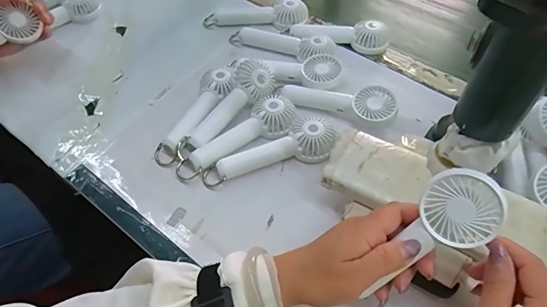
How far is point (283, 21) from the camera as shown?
0.615 m

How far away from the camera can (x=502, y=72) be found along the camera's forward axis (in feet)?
0.811

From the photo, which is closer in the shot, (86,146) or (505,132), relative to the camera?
(505,132)

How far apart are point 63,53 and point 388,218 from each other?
20.66 inches

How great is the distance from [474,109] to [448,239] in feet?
0.322

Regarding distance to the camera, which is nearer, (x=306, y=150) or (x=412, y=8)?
(x=306, y=150)

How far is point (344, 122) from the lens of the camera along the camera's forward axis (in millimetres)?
497

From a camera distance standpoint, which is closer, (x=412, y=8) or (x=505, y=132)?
(x=505, y=132)

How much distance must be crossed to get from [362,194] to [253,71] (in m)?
0.217

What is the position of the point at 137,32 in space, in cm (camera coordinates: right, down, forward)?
(-21.9, -19.5, 62.4)

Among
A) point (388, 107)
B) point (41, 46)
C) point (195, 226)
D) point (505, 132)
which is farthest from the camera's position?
point (41, 46)

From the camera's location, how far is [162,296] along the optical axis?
31.2 cm

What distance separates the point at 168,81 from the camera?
552mm

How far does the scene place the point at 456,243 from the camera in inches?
11.45

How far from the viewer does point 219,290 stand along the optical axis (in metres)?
0.319

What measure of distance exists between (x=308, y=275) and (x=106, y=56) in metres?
0.455

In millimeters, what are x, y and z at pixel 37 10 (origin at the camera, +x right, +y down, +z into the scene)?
(-318, -193, 524)

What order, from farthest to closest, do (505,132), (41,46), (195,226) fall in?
(41,46) > (195,226) > (505,132)

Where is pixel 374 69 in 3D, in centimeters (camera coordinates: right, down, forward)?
(14.7, -12.4, 56.9)

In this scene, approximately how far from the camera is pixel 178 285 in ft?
1.047

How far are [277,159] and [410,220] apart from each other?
18.8 cm

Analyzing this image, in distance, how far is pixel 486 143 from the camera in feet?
0.953

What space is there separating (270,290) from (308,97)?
0.272 meters
